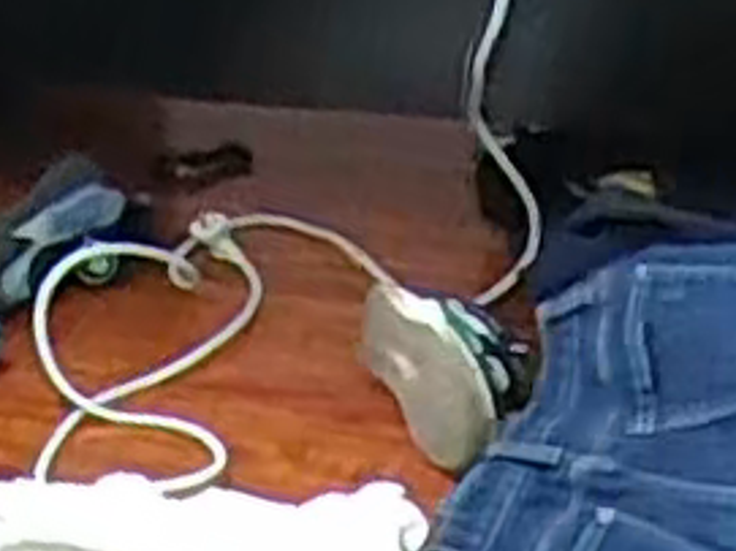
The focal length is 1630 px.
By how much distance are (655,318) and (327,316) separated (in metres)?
0.34

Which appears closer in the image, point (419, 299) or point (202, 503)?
point (202, 503)

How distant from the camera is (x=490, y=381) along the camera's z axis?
1.24 metres

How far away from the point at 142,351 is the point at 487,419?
345 mm

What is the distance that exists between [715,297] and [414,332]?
0.794 ft

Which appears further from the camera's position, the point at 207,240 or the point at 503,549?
the point at 207,240

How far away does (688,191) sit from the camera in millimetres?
1316

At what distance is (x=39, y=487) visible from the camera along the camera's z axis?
1.17 meters

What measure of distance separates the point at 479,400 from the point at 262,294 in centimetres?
31.8

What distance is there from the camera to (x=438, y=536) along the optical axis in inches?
44.40

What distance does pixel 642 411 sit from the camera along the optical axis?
1.13 metres

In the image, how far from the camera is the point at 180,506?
115.9 cm

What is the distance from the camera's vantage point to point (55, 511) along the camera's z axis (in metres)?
1.13

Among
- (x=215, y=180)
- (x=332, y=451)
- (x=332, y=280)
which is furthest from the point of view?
(x=215, y=180)

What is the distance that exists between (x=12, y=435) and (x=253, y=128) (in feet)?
1.41

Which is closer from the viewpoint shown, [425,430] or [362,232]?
[425,430]

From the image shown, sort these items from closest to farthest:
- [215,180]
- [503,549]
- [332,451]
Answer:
[503,549], [332,451], [215,180]

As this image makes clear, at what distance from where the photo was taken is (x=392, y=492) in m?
1.14

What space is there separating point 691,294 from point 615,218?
12.2 centimetres

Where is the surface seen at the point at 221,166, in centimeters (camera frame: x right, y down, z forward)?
(-15.3, -11.3, 170.0)

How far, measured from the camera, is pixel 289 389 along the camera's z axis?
51.98 inches

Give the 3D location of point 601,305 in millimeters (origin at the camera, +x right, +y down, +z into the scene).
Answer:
(166, 21, 1198)

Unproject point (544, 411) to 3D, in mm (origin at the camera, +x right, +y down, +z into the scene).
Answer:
(124, 96, 1183)
